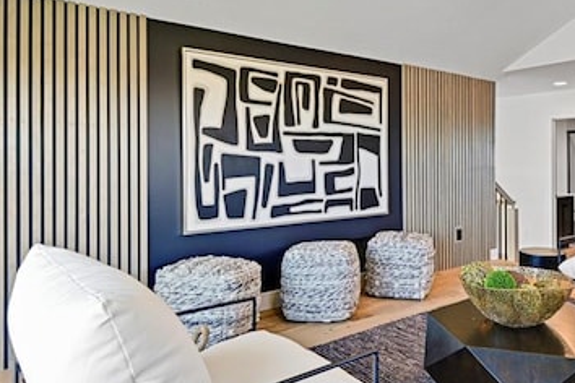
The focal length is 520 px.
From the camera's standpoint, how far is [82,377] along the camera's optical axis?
1221 millimetres

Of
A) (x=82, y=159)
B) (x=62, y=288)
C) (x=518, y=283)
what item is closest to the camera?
(x=62, y=288)

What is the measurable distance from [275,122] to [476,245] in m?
2.99

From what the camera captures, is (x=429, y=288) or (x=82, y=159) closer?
(x=82, y=159)

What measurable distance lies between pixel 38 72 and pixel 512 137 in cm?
643

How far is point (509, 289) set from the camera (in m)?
2.14

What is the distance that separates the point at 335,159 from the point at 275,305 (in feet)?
4.47

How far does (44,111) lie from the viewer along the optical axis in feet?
11.3

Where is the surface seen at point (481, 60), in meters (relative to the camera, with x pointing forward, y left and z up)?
(5.31, -2.11, 1.43)

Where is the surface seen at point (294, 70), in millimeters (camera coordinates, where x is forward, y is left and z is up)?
(4399, -78, 1028)

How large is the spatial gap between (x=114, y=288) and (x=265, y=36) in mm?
3246

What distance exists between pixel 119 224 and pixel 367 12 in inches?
97.6

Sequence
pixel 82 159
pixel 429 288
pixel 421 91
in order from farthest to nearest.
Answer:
pixel 421 91 → pixel 429 288 → pixel 82 159

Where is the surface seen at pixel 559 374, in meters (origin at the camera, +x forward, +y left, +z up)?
(1.83, -1.02, -0.69)

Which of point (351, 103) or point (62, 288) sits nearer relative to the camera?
point (62, 288)

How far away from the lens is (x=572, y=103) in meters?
6.56

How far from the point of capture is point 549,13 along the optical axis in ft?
15.4

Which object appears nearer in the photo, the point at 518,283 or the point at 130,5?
the point at 518,283

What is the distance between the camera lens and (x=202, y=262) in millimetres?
3738

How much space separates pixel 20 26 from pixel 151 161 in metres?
1.10

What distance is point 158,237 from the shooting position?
12.7 feet

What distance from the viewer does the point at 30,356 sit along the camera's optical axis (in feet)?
4.73

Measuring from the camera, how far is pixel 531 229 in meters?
7.32
